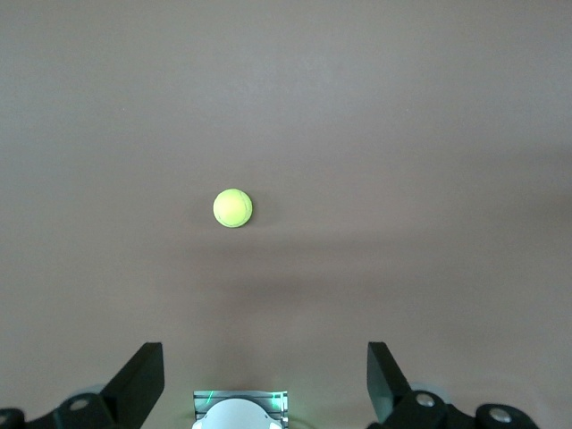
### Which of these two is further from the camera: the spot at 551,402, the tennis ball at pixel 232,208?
the spot at 551,402

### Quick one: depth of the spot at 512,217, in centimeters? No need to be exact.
about 63 centimeters

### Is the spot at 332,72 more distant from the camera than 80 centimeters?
no

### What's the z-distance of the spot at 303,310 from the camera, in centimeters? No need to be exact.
about 67 centimeters

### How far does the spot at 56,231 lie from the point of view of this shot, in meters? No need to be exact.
about 0.64 meters

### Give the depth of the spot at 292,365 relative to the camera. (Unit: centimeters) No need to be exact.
about 69 centimeters

